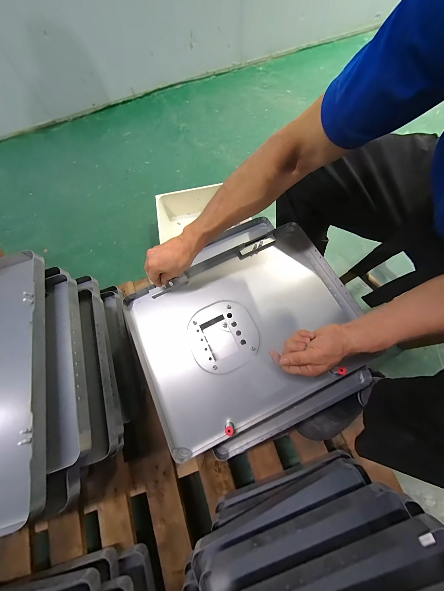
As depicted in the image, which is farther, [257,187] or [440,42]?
[257,187]

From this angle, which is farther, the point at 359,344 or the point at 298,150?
the point at 359,344

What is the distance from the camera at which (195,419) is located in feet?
1.41

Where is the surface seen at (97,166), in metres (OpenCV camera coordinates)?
(-0.641, -0.664, 1.097)

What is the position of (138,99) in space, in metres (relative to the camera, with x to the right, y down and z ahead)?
(-0.473, -1.117, 1.219)

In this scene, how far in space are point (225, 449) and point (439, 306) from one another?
44.1 centimetres

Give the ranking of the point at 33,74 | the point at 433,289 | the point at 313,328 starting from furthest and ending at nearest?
the point at 33,74
the point at 313,328
the point at 433,289

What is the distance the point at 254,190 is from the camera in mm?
333

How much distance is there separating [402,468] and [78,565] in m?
0.67

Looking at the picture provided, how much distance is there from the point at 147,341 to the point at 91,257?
0.67 m

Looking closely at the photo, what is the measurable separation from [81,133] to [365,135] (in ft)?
4.86

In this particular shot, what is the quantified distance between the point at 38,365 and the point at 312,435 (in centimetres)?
61.7

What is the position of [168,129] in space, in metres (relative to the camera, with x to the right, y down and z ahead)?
(-0.285, -0.876, 1.130)

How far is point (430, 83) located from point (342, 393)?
1.531 feet

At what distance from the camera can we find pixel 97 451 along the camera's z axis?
387 millimetres

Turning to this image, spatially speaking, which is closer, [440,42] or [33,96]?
[440,42]

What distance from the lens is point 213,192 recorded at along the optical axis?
2.892ft

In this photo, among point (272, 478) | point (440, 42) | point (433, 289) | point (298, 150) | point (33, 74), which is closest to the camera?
point (440, 42)

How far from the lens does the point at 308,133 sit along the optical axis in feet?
0.89

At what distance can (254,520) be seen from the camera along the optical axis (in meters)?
0.40

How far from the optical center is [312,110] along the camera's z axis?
0.26 metres

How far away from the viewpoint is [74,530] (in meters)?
0.54

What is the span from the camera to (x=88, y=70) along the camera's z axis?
110.0 centimetres
